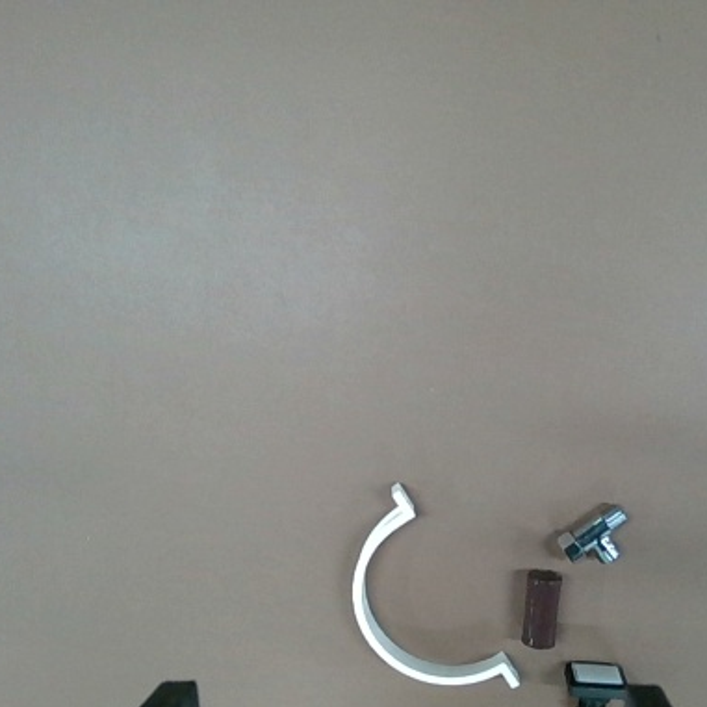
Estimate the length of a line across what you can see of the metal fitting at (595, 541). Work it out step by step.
True span ≈ 5.3 cm
Edges: (570, 559), (624, 522)
Span in the image = √((624 − 570)² + (559 − 522)²) = 65 px
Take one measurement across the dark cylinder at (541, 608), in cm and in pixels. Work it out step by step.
True span ≈ 6.5 cm
Edges: (538, 648), (544, 571)
Span in the image = √((544 − 538)² + (648 − 571)²) = 77 px
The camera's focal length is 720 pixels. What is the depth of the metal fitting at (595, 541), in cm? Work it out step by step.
Depth = focal length × true span ÷ span in the image = 720 × 5.3 ÷ 65 = 58.7 cm
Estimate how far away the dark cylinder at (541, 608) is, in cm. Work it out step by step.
Depth = focal length × true span ÷ span in the image = 720 × 6.5 ÷ 77 = 60.8 cm
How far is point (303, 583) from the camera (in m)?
0.613
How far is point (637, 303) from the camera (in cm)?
57.7
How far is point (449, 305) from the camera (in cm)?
57.6
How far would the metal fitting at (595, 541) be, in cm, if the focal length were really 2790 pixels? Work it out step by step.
Depth = focal length × true span ÷ span in the image = 2790 × 5.3 ÷ 65 = 227.5 cm
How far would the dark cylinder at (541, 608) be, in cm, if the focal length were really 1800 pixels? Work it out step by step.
Depth = focal length × true span ÷ span in the image = 1800 × 6.5 ÷ 77 = 151.9 cm
